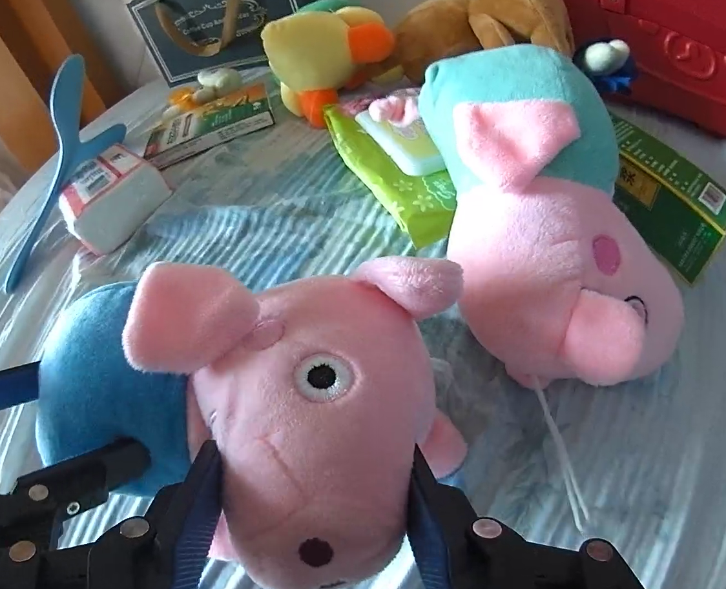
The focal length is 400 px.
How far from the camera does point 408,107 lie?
198mm

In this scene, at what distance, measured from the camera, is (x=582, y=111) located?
14.2 cm

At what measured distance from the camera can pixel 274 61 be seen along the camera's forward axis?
0.922ft

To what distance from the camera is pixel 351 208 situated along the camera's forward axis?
10.55 inches

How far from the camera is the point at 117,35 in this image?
22.23 inches

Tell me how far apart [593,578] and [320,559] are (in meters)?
0.07

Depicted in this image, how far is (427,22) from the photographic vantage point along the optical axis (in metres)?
0.28

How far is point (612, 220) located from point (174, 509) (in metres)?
0.18

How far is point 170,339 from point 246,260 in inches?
6.09

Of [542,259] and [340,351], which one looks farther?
[542,259]

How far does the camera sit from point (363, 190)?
10.98 inches

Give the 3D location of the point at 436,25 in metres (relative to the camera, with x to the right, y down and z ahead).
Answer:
(0.069, -0.229, 0.278)

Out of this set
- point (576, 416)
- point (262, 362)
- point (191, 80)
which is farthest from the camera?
point (191, 80)

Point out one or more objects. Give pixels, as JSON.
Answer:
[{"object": "closed red plastic case", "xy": [668, 23]}, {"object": "striped pale-blue cloth", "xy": [643, 552]}]

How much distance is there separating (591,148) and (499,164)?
0.05 m

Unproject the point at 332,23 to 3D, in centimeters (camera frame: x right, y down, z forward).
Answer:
(-1.6, -22.4, 27.2)

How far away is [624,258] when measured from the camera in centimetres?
13.9

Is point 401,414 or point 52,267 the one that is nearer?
point 401,414
